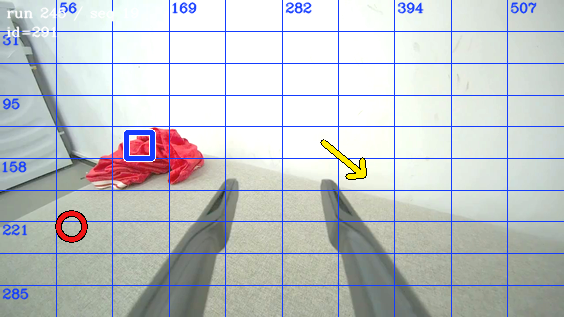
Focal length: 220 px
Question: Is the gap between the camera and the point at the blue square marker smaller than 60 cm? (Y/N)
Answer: Y

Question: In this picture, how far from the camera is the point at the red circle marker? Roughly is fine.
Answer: roughly 32 cm

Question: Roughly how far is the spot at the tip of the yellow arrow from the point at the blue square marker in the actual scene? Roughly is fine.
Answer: roughly 51 cm

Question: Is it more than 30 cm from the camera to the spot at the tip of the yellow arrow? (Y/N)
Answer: Y

